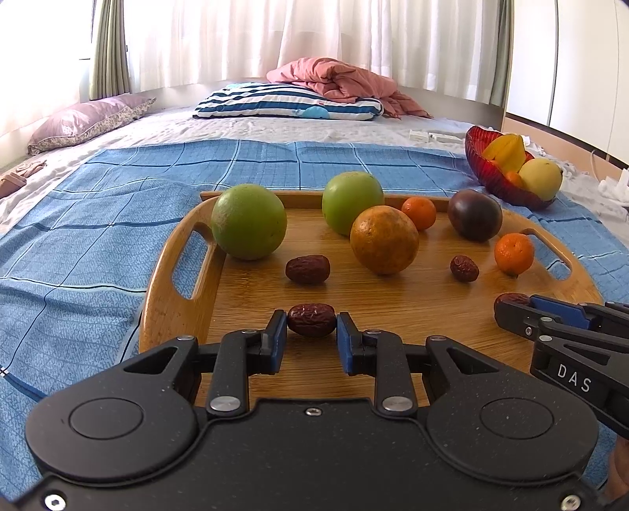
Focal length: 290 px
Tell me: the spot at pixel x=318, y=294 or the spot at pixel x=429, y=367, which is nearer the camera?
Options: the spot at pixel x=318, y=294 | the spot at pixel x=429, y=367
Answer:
the spot at pixel x=429, y=367
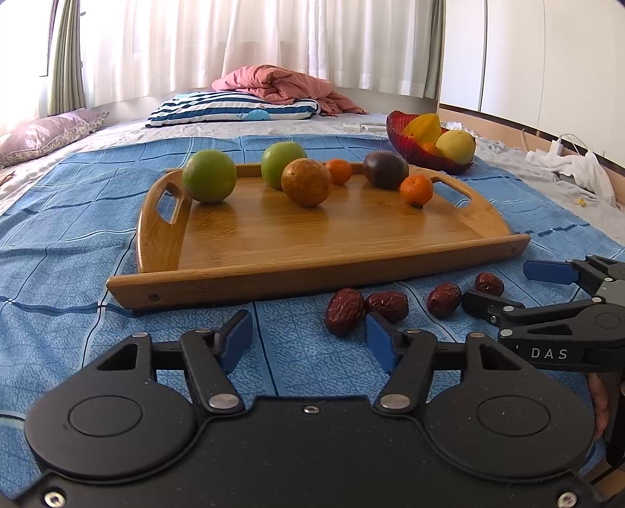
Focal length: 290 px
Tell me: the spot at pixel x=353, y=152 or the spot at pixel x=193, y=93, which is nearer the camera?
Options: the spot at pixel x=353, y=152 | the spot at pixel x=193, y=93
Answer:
the spot at pixel x=353, y=152
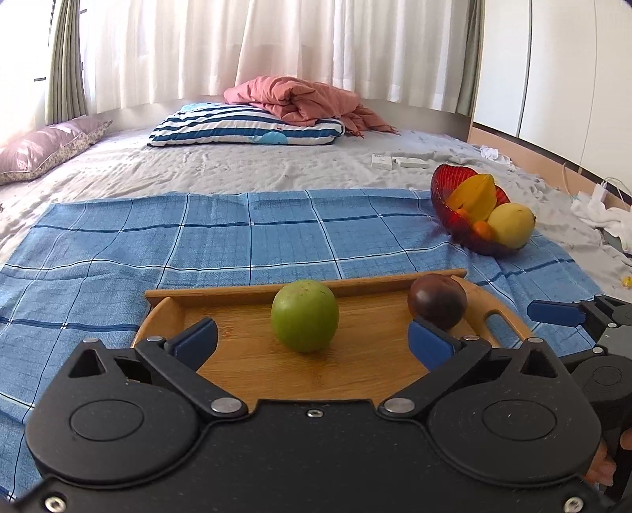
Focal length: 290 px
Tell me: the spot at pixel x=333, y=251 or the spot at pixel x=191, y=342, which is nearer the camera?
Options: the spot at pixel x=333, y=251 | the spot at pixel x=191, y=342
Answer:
the spot at pixel x=191, y=342
